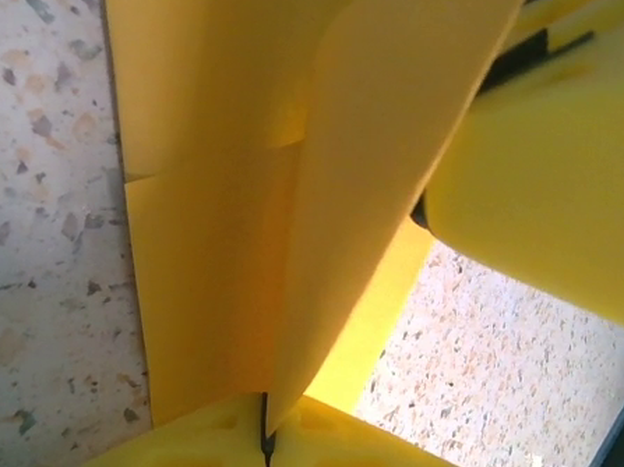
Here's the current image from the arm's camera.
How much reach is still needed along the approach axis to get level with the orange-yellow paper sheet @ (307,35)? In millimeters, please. Around 31 mm forward.
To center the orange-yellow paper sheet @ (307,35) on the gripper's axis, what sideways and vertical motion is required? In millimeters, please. Go 6 mm right and 59 mm up.
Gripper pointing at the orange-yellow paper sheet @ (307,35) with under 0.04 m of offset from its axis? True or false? False.
